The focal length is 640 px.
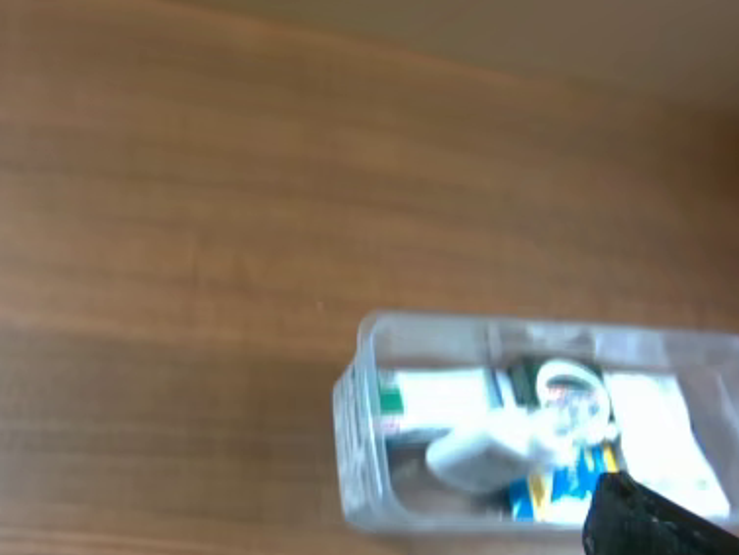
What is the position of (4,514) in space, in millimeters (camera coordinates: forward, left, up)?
(363, 223, -146)

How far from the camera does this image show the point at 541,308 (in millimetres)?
595

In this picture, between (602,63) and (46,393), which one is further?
(602,63)

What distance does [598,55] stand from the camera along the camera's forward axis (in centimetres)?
74.8

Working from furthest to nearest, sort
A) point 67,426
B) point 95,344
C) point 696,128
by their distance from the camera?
point 696,128 → point 95,344 → point 67,426

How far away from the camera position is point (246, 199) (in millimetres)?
543

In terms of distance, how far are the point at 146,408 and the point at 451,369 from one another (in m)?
0.227

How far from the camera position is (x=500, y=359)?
500 mm

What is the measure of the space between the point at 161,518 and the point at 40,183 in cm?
27.9

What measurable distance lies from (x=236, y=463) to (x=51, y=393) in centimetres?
13.5

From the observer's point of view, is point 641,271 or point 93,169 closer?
point 93,169

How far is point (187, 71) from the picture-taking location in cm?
59.1

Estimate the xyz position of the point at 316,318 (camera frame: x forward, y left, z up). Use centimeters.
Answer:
(50.9, 4.4, -3.3)

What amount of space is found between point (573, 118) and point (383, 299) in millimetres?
360

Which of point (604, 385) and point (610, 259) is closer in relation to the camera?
point (604, 385)

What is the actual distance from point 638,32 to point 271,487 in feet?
2.015

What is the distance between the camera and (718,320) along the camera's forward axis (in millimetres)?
665

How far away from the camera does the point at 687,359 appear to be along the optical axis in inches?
20.93

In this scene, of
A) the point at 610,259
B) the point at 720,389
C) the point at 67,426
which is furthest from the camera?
the point at 610,259

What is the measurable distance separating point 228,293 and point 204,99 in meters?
0.206

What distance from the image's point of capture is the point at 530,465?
0.428m

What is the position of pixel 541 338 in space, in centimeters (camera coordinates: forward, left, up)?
(46.6, -11.9, -4.3)

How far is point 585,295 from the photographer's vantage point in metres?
0.622
